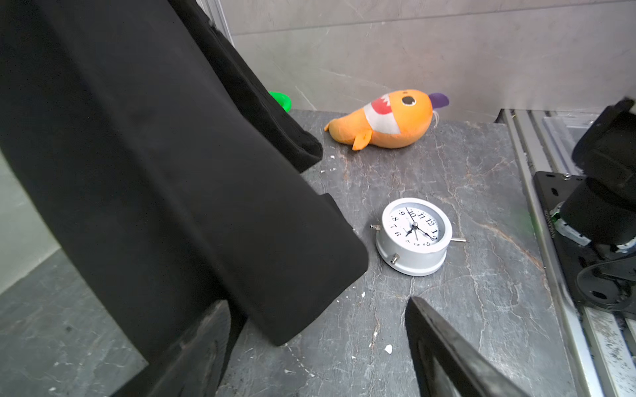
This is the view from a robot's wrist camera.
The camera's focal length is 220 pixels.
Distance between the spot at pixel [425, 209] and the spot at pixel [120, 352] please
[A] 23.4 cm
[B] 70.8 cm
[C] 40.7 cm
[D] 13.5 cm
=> C
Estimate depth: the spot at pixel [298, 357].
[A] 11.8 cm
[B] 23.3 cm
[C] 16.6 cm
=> B
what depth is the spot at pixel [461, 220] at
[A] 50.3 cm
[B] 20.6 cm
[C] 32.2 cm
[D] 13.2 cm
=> C
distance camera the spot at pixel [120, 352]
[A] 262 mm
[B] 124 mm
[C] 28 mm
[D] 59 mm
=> A
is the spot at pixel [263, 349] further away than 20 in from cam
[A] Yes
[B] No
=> B
